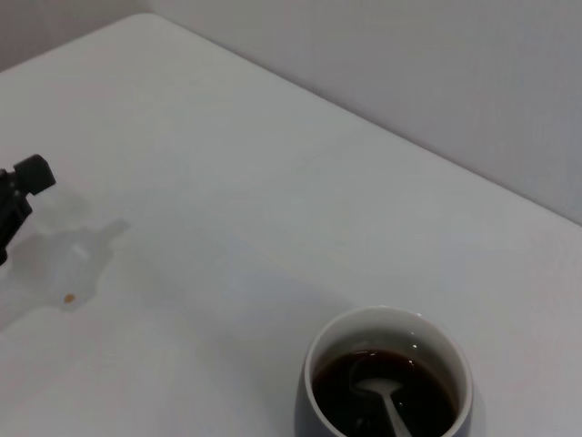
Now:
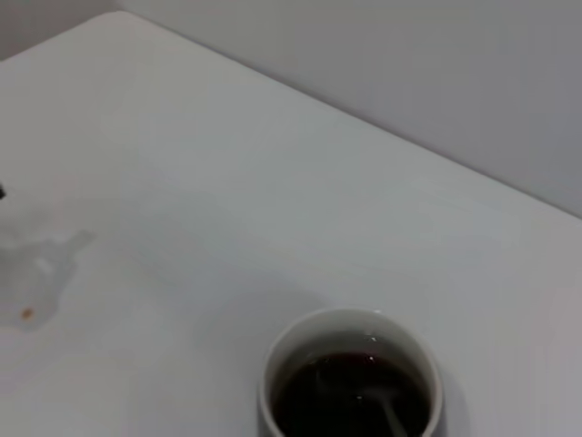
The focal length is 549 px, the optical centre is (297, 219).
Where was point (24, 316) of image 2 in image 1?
[66, 301]
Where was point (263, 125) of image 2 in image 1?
[287, 130]
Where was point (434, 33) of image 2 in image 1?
[457, 54]
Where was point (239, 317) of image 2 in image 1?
[266, 307]
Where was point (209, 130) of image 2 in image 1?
[236, 132]
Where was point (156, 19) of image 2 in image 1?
[185, 24]
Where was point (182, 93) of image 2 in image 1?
[209, 96]
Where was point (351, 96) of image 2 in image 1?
[372, 107]
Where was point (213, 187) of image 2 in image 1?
[240, 186]
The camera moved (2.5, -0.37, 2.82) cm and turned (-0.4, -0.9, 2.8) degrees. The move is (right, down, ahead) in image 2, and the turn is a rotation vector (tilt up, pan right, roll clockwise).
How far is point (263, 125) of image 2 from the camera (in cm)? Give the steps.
Same point in image 1: (287, 130)
Lens distortion: small
Without the rotation = (287, 130) rotated by (0.4, 0.9, -2.8) degrees = (291, 126)
Parallax in x = 291 - 263 = 28 px
Pixels from centre = 291 - 297 = -6 px
Depth = (focal length * move right - pixels from centre * move ahead) / parallax = (549 * 2.5 - (-6) * 2.82) / 28 = (1372.5 - (-16.92)) / 28 = 1389.42 / 28 = 49.6 cm
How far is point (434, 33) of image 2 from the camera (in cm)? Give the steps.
Same point in image 1: (457, 54)
Lens distortion: small
Without the rotation = (457, 54) rotated by (0.4, 0.9, -2.8) degrees = (458, 41)
Parallax in x = 458 - 434 = 24 px
Pixels from centre = 458 - 297 = 161 px
Depth = (focal length * move right - pixels from centre * move ahead) / parallax = (549 * 2.5 - 161 * 2.82) / 24 = (1372.5 - 454.02) / 24 = 918.48 / 24 = 38.3 cm
